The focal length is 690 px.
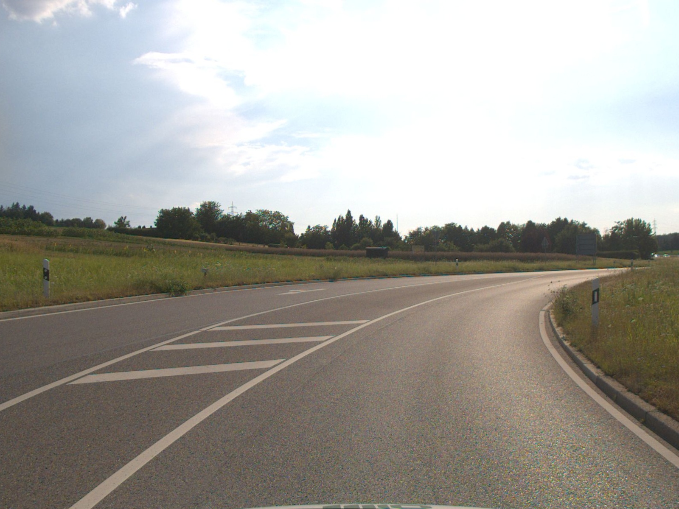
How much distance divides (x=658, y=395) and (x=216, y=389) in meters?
4.67

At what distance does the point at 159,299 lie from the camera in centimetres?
1969

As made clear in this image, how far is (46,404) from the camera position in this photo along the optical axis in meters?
6.58

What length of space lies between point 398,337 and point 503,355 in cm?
235

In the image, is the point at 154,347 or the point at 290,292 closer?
the point at 154,347

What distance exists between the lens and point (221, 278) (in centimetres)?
2605

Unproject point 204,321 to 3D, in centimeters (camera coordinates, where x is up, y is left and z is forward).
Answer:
(-136, 287, 1453)

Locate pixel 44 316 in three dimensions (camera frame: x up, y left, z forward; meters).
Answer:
(-1.25, 6.27, 14.59)

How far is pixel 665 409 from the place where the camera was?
22.0ft

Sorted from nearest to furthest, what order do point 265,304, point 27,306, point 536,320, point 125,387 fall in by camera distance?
point 125,387 → point 27,306 → point 536,320 → point 265,304

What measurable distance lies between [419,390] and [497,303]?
14075 millimetres

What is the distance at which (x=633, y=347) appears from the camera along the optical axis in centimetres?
910

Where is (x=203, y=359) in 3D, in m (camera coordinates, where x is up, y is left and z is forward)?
(-1.39, 1.90, 9.54)

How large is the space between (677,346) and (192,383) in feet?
20.6

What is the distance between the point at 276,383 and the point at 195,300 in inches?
492

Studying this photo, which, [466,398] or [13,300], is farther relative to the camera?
[13,300]

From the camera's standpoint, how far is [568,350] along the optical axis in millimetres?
11517

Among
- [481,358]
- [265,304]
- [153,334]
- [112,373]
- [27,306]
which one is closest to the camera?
[112,373]

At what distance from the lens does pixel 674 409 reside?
654 centimetres

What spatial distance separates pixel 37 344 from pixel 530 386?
7.29 m

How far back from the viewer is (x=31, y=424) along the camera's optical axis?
5809 millimetres

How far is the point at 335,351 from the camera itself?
10.8m

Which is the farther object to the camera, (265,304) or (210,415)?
(265,304)
